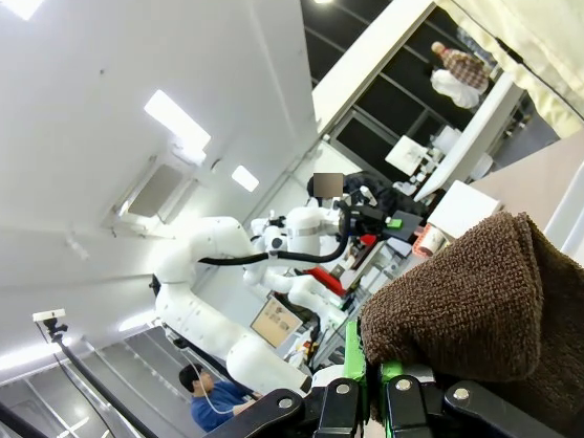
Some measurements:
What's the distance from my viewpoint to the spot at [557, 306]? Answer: 0.114 metres
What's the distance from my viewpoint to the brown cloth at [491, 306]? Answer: 0.104 metres
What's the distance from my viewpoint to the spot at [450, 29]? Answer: 5.638 metres
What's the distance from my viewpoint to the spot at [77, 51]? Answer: 1.568 metres
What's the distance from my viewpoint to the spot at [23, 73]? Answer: 1.354 metres
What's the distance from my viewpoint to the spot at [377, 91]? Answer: 6.086 metres
